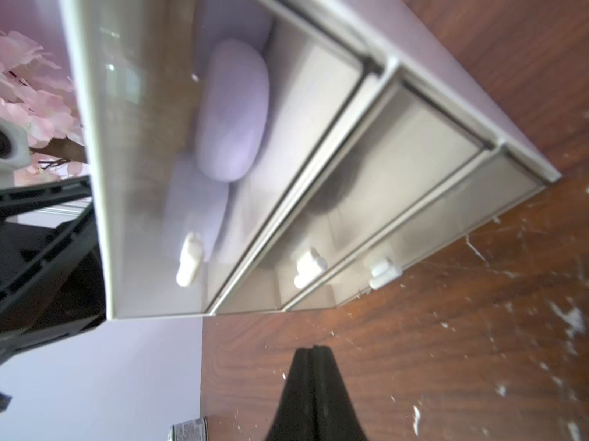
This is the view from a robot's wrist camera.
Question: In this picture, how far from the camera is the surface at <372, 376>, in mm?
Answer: Roughly 161 mm from the viewpoint.

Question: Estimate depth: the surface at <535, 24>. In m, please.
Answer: The depth is 0.108 m.

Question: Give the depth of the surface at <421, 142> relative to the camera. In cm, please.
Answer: It's about 7.3 cm away.

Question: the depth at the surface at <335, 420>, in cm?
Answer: I'd estimate 6.0 cm.

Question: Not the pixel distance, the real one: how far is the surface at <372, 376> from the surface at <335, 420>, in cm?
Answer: approx 12.0 cm

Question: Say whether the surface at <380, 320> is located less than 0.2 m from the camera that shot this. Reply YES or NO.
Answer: YES

